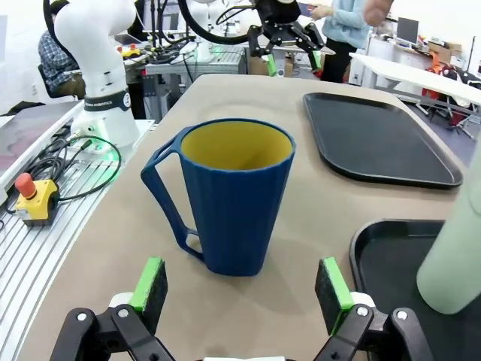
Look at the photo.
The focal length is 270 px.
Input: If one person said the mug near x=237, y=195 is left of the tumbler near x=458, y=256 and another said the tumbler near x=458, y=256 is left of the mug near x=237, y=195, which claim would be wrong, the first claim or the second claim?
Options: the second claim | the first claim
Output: the second claim
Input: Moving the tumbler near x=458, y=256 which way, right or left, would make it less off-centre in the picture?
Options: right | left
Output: left
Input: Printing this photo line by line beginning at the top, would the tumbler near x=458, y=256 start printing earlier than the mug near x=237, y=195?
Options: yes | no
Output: no
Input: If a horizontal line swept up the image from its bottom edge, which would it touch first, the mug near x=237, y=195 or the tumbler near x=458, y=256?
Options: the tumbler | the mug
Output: the tumbler
